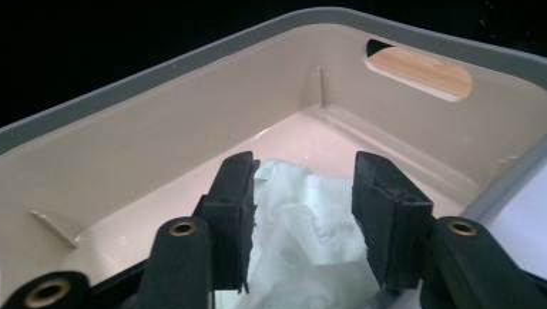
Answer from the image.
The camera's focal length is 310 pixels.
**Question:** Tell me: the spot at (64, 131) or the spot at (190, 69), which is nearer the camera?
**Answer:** Comparing the spot at (64, 131) and the spot at (190, 69), the smaller distance from the camera belongs to the spot at (64, 131).

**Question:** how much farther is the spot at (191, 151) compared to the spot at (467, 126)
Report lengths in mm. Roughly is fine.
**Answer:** The difference in camera distance, the spot at (191, 151) minus the spot at (467, 126), is 55 mm.

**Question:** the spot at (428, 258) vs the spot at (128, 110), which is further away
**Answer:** Of the spot at (428, 258) and the spot at (128, 110), the more distant from the viewpoint is the spot at (128, 110).

